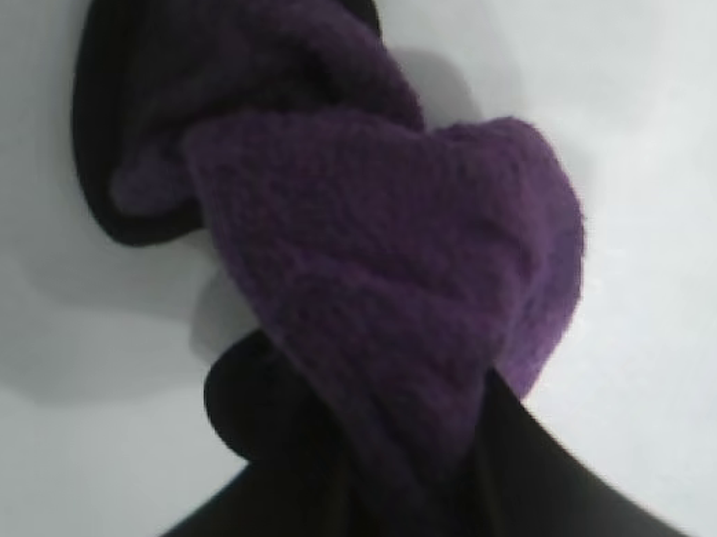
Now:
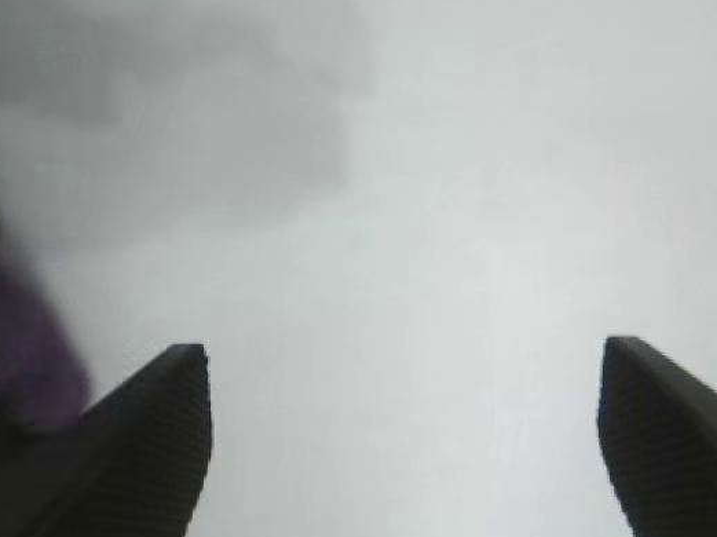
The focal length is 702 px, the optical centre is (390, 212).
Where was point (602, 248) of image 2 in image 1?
out of view
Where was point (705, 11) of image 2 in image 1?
out of view
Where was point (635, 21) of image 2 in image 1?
out of view
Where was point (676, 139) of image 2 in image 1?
out of view
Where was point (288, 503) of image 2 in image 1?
out of view
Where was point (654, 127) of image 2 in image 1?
out of view
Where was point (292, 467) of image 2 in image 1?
out of view
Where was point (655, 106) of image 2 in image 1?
out of view
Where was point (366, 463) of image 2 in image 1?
out of view
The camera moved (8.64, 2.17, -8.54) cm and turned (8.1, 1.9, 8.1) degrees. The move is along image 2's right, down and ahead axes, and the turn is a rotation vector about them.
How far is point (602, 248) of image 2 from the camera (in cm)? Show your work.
Match in image 1: out of view, so can't triangulate
Depth by eye ~ 25.1 cm
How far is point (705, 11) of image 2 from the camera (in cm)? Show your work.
Match in image 1: out of view, so can't triangulate
Depth by eye ~ 22.4 cm
